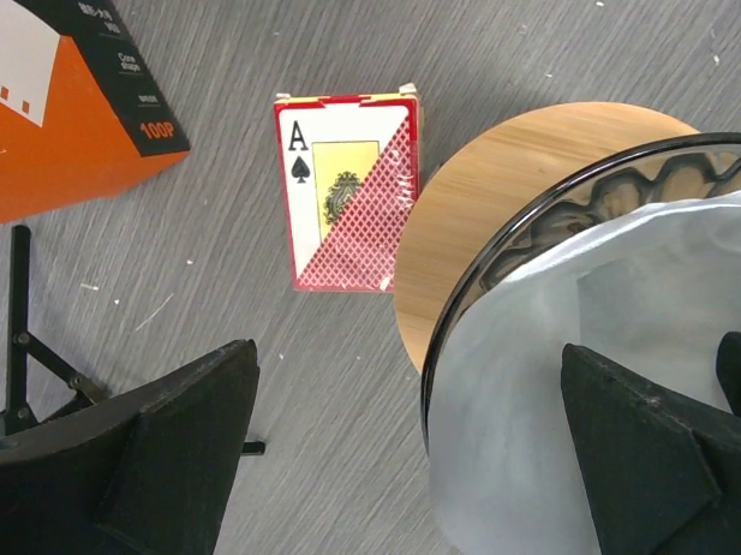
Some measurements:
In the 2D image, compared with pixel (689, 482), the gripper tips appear higher.
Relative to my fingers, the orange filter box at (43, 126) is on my left.
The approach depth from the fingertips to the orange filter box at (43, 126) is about 3.0 inches.
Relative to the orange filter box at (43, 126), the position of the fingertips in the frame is lower.
